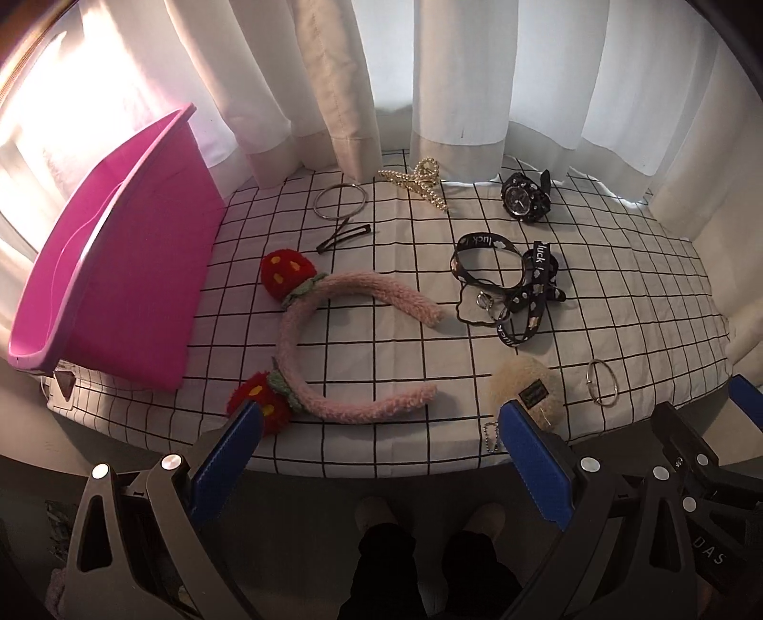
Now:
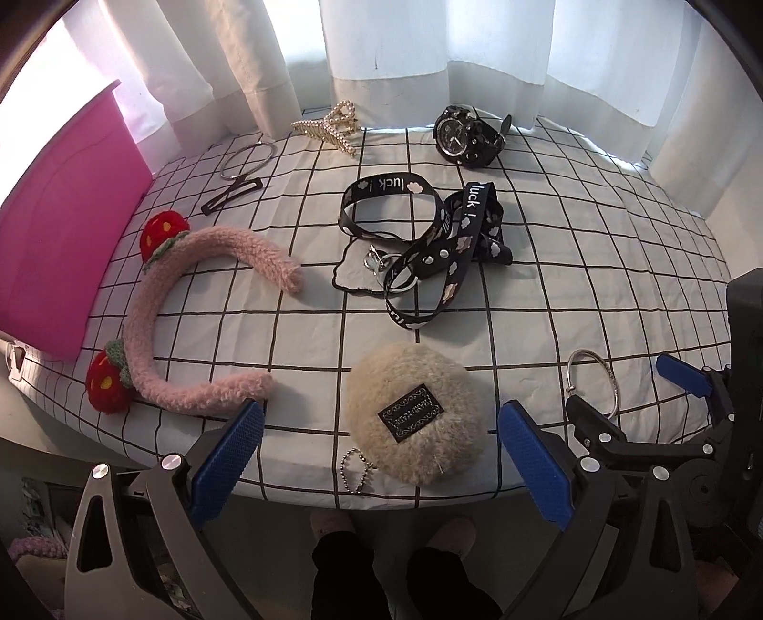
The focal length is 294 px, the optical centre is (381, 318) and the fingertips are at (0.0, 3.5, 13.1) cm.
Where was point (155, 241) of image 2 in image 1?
[288, 279]
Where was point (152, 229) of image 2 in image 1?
[277, 267]
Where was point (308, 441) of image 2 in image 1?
[461, 425]
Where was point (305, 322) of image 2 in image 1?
[444, 346]
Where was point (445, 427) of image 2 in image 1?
[549, 401]
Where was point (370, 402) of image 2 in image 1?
[513, 388]
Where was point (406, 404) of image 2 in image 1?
[533, 390]
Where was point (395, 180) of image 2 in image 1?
[484, 237]
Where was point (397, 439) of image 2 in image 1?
[530, 409]
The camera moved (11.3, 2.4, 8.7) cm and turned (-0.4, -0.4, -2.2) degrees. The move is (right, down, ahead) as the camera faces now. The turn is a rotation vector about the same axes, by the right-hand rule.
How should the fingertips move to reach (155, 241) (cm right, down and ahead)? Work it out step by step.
Match in image 1: (288, 279)
Lens distortion: too large to triangulate
Depth by eye ≈ 19.8 cm
Right of the camera ≈ -20.3 cm
Down from the camera ≈ -6.9 cm
From the fingertips = (right, down, depth) − fingertips = (-20.3, -6.9, 19.8) − (0.0, 3.5, 13.1) = (-20.3, -10.4, 6.7) cm
Between the fingers? no
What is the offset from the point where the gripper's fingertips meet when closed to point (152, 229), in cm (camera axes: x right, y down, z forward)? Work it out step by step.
Match in image 1: (277, 267)
Lens distortion: too large to triangulate
Depth by eye ≈ 20.4 cm
Right of the camera ≈ -21.5 cm
Down from the camera ≈ -8.4 cm
From the fingertips = (right, down, depth) − fingertips = (-21.5, -8.4, 20.4) − (0.0, 3.5, 13.1) = (-21.5, -11.9, 7.3) cm
Between the fingers? no
